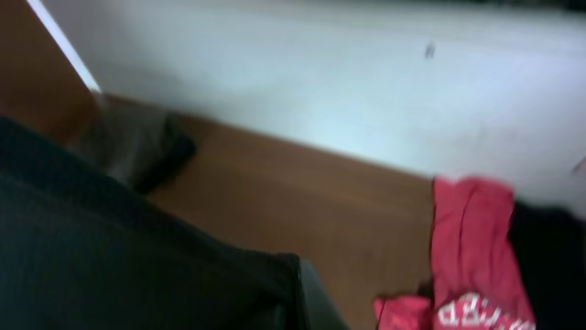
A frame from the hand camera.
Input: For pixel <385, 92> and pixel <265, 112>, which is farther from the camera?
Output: pixel <265, 112>
